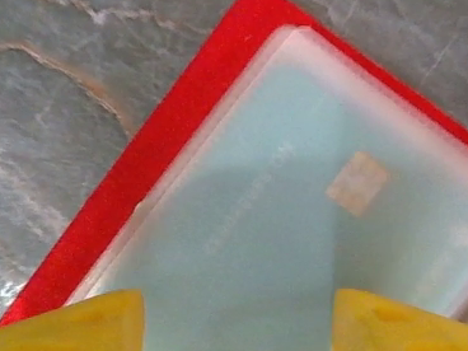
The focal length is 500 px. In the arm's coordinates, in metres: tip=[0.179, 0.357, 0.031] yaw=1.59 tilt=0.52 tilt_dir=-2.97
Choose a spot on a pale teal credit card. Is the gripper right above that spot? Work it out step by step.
Pale teal credit card: pixel (335, 195)
Where the gripper would land: (242, 305)
Error right in the image ~ 0.018 m
Error up in the image ~ 0.022 m
Image right, in the arm's axes = (cos(yaw), sin(yaw)) = (cos(1.59), sin(1.59)) = (-0.019, 1.000)
Image up, in the arm's axes = (-sin(yaw), cos(yaw)) = (-1.000, -0.019)
Move = error right * image right + error up * image up = 0.018 * (-0.019, 1.000) + 0.022 * (-1.000, -0.019) = (-0.022, 0.018) m
Goal = tip + move = (0.179, 0.357) + (-0.022, 0.018) = (0.157, 0.375) m
Distance to move = sqrt((-0.022)**2 + 0.018**2) = 0.028 m
Lined up (within 0.02 m)? 0.028 >= 0.02, so no
